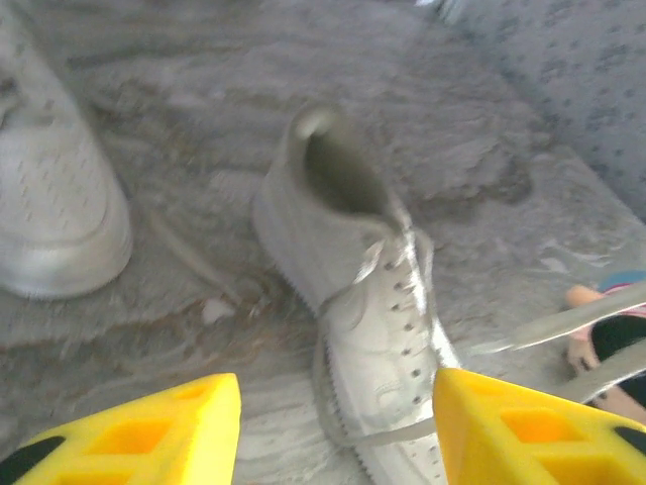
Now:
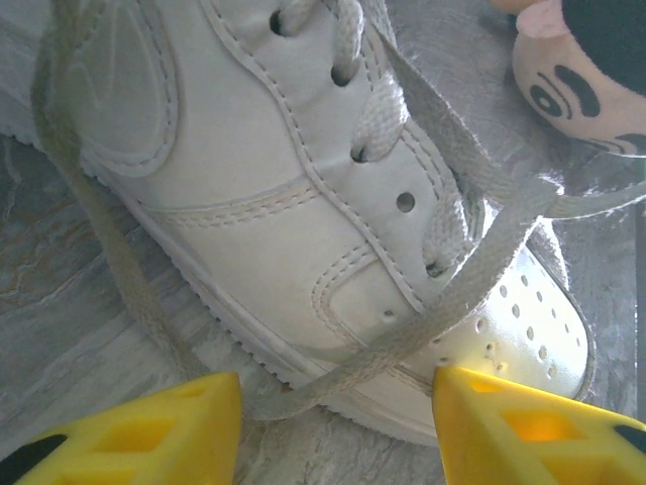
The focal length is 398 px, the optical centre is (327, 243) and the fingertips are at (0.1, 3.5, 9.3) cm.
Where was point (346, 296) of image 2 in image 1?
[386, 397]
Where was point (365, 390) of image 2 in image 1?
[380, 451]
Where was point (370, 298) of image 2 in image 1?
[394, 401]
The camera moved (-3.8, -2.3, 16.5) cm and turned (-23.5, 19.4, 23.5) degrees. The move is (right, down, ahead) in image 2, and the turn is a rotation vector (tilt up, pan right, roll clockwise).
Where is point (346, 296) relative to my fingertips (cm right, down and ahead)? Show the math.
In image 1: (386, 397)
Lens distortion: small
Corrected for the turn = (386, 397) rotated by (23.5, -19.4, -23.5) degrees = (273, 223)
Shift in x = 273 - 346 = -73 px
Pixels from centre = 273 - 327 = -54 px
Depth = (focal length * move right - pixels from centre * move ahead) / shift = (398 * (-3.8) - (-54) * 16.5) / (-73) = (-1512.4 - (-891)) / (-73) = -621.4 / (-73) = 8.5 cm
Right of the camera = (x - centre x) * depth / focal length = (346 - 327) * 8.5 / 398 = 0.4 cm
Down from the camera = (y - centre y) * depth / focal length = (296 - 243) * 8.5 / 398 = 1.1 cm
From the fingertips = (right, down, depth) - fingertips = (0.4, 1.1, 8.5) - (0.1, 3.5, 9.3) = (0.3, -2.4, -0.8) cm
Between the fingers? no
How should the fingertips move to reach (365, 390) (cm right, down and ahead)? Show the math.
In image 1: (380, 451)
Lens distortion: small
Corrected for the turn = (380, 451) rotated by (23.5, -19.4, -23.5) degrees = (286, 266)
Shift in y = 266 - 390 = -124 px
Pixels from centre = 266 - 243 = 23 px
Depth = (focal length * move down - pixels from centre * move ahead) / shift = (398 * (-2.3) - 23 * 16.5) / (-124) = (-915.4 - 379.5) / (-124) = -1294.9 / (-124) = 10.4 cm
Right of the camera = (x - centre x) * depth / focal length = (365 - 327) * 10.4 / 398 = 1.0 cm
Down from the camera = (y - centre y) * depth / focal length = (390 - 243) * 10.4 / 398 = 3.8 cm
From the fingertips = (right, down, depth) - fingertips = (1.0, 3.8, 10.4) - (0.1, 3.5, 9.3) = (0.9, 0.3, 1.1) cm
Between the fingers? maybe
